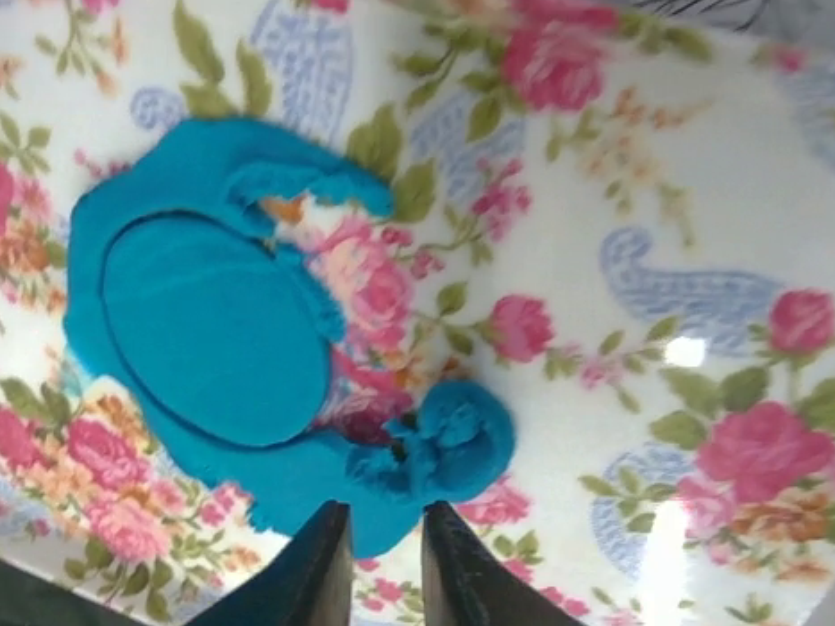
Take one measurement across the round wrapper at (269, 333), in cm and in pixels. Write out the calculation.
True span: about 11.4 cm
Endpoints: (152, 148), (400, 539)
Span in pixels = sqrt((400 - 152)^2 + (539 - 148)^2) = 463 px
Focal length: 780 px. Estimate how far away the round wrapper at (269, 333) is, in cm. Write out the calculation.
Depth = focal length * true span / span in pixels = 780 * 11.4 / 463 = 19.2 cm
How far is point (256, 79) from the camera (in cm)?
15.7
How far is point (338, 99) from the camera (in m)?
0.15
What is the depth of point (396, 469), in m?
0.19
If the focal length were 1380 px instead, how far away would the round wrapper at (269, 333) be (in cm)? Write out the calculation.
Depth = focal length * true span / span in pixels = 1380 * 11.4 / 463 = 34.0 cm
